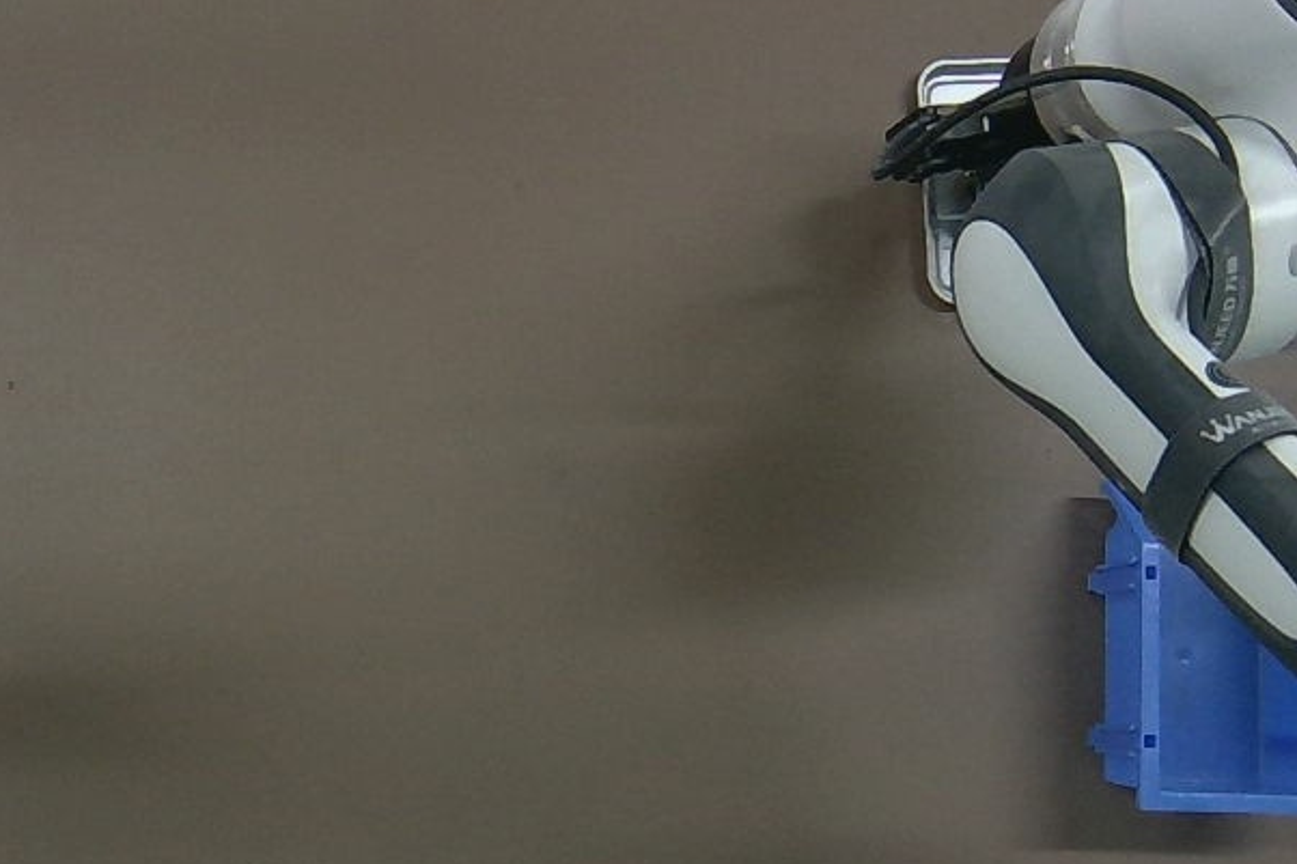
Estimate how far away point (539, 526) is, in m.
0.851
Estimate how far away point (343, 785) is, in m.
0.842
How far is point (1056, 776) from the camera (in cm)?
84.4
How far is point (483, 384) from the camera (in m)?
0.861
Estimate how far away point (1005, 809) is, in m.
0.842
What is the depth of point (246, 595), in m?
0.847
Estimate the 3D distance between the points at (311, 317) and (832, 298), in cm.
30.8
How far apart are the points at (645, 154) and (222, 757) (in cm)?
43.1
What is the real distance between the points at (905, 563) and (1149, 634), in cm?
13.4
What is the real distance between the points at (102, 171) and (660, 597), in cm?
41.5
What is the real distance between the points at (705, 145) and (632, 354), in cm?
13.3
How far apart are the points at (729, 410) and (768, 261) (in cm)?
9.4
